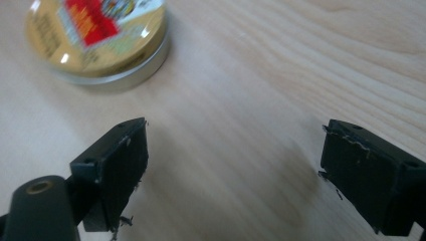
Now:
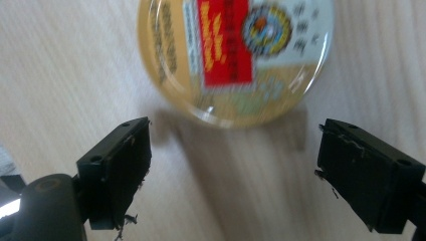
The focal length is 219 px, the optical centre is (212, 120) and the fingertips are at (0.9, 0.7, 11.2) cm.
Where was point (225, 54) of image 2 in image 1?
[94, 25]
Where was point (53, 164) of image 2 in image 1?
out of view
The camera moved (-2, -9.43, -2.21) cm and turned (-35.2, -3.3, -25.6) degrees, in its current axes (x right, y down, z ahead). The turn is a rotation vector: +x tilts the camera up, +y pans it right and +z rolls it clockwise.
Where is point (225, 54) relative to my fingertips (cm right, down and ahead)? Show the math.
Match in image 1: (94, 25)
Lens distortion: small
Corrected for the turn = (94, 25) rotated by (35.2, 3.3, 25.6) degrees = (156, -329)
Disparity in y = -329 - 54 = -383 px
Pixels from centre = -329 - 120 = -449 px
Depth = (focal length * move down - pixels from centre * move ahead) / disparity = (219 * (-9.43) - (-449) * (-2.21)) / (-383) = (-2065.17 - 992.29) / (-383) = -3057.46 / (-383) = 8.0 cm
Right of the camera = (x - centre x) * depth / focal length = (225 - 212) * 8.0 / 219 = 0.5 cm
Down from the camera = (y - centre y) * depth / focal length = (54 - 120) * 8.0 / 219 = -2.4 cm
From the fingertips = (right, down, depth) - fingertips = (0.5, -2.4, 8.0) - (0.9, 0.7, 11.2) = (-0.4, -3.1, -3.2) cm
Between the fingers? no
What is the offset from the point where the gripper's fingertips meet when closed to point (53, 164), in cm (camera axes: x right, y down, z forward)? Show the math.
Match in image 1: out of view, so can't triangulate
Estimated depth ~ 11.8 cm
Right of the camera = (x - centre x) * depth / focal length = (53 - 212) * 11.8 / 219 = -8.6 cm
Down from the camera = (y - centre y) * depth / focal length = (164 - 120) * 11.8 / 219 = 2.4 cm
From the fingertips = (right, down, depth) - fingertips = (-8.6, 2.4, 11.8) - (0.9, 0.7, 11.2) = (-9.5, 1.7, 0.6) cm
Between the fingers? no
